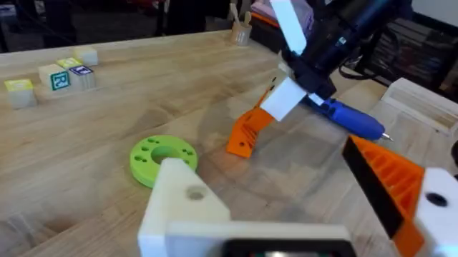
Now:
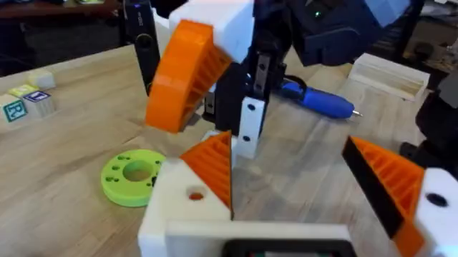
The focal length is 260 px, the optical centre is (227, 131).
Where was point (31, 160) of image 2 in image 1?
[69, 129]
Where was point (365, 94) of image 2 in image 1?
[397, 119]
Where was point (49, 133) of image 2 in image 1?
[86, 107]
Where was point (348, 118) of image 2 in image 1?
[377, 140]
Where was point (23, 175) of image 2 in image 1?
[59, 141]
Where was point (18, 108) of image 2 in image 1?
[63, 78]
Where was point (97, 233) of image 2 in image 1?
[121, 206]
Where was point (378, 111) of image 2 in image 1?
[408, 138]
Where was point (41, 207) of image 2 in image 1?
[72, 173]
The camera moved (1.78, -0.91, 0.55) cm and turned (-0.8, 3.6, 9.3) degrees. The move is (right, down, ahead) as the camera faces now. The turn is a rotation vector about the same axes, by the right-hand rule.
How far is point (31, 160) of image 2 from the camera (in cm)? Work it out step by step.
In image 1: (69, 129)
Lens distortion: small
Without the rotation = (69, 129) rotated by (0.8, -3.6, -9.3) degrees = (47, 153)
Shift in x = 47 - 31 = 16 px
Pixels from centre = 47 - 227 = -180 px
Depth = (focal length * move right - pixels from centre * move ahead) / shift = (260 * 1.78 - (-180) * 0.55) / 16 = (462.8 - (-99)) / 16 = 561.8 / 16 = 35.1 cm
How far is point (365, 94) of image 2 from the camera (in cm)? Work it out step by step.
In image 1: (397, 119)
Lens distortion: small
Without the rotation = (397, 119) rotated by (0.8, -3.6, -9.3) degrees = (371, 91)
Shift in x = 371 - 365 = 6 px, too small to triangulate
Depth by eye ~ 67.7 cm
